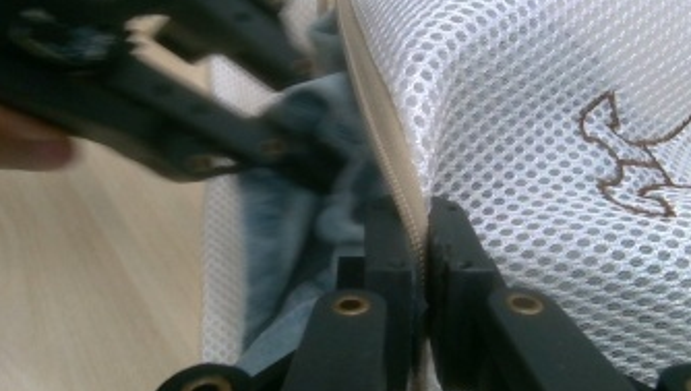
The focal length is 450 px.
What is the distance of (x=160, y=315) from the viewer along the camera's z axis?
0.672 feet

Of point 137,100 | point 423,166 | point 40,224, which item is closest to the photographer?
point 423,166

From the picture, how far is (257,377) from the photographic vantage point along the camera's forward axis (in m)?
0.061

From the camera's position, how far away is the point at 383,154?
9.9 centimetres

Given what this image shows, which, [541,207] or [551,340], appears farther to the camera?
[541,207]

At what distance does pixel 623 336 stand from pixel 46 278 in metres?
0.230

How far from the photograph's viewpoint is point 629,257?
0.361 feet

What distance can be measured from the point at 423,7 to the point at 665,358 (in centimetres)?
11.1

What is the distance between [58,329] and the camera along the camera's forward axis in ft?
0.661

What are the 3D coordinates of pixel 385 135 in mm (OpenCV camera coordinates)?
(9, -13, 99)

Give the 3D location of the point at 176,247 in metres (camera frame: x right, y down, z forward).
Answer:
(-0.079, 0.025, 0.217)

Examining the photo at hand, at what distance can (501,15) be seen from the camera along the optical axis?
0.124 metres

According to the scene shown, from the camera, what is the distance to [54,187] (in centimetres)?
22.9

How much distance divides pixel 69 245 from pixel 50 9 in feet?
0.480

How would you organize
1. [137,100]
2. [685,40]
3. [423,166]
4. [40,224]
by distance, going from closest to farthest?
[423,166] < [137,100] < [685,40] < [40,224]

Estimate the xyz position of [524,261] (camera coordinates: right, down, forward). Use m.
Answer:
(0.047, 0.017, 0.116)

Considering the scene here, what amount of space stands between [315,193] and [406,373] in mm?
106

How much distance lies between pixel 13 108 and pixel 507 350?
0.121 m

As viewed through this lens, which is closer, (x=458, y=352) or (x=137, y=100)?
(x=458, y=352)

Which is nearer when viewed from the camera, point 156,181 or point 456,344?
point 456,344

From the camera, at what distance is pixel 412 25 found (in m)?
0.115

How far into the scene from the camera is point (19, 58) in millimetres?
105

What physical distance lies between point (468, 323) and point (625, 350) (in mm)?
64
